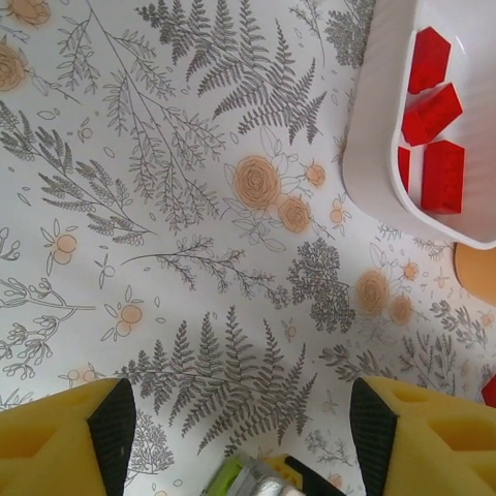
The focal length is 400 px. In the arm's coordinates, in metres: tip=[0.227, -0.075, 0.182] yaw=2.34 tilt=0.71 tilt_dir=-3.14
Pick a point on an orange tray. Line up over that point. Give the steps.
Orange tray: pixel (487, 273)
Spot straight below the gripper: (95, 316)
Gap right in the image ~ 0.343 m
Gap up in the image ~ 0.018 m
Image right, in the arm's axes = (cos(yaw), sin(yaw)) = (cos(2.34), sin(2.34)) = (-0.696, 0.718)
Image up, in the arm's axes = (-sin(yaw), cos(yaw)) = (-0.718, -0.696)
Move = gap right * image right + gap up * image up = 0.343 * (-0.696, 0.718) + 0.018 * (-0.718, -0.696) = (-0.252, 0.234) m
Goal = tip + move = (0.227, -0.075) + (-0.252, 0.234) = (-0.025, 0.159) m
Distance to move = sqrt((-0.252)**2 + 0.234**2) = 0.344 m
Lined up to begin with (within 0.02 m)? 0.344 >= 0.02, so no
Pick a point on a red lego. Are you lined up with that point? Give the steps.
Red lego: pixel (428, 118)
Spot straight below the gripper: (95, 316)
Gap right in the image ~ 0.276 m
Gap up in the image ~ 0.157 m
Image right, in the arm's axes = (cos(yaw), sin(yaw)) = (cos(2.34), sin(2.34)) = (-0.696, 0.718)
Image up, in the arm's axes = (-sin(yaw), cos(yaw)) = (-0.718, -0.696)
Move = gap right * image right + gap up * image up = 0.276 * (-0.696, 0.718) + 0.157 * (-0.718, -0.696) = (-0.305, 0.089) m
Goal = tip + move = (0.227, -0.075) + (-0.305, 0.089) = (-0.078, 0.014) m
Distance to move = sqrt((-0.305)**2 + 0.089**2) = 0.318 m
Lined up (within 0.02 m)? 0.318 >= 0.02, so no
